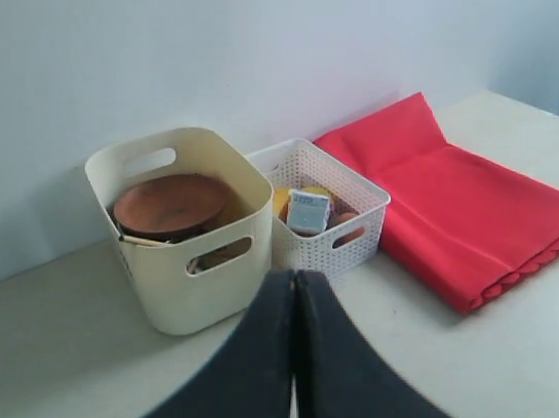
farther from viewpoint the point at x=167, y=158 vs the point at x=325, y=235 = The point at x=167, y=158
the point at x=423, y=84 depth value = 973 mm
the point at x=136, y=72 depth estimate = 644 mm
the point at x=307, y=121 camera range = 854 mm
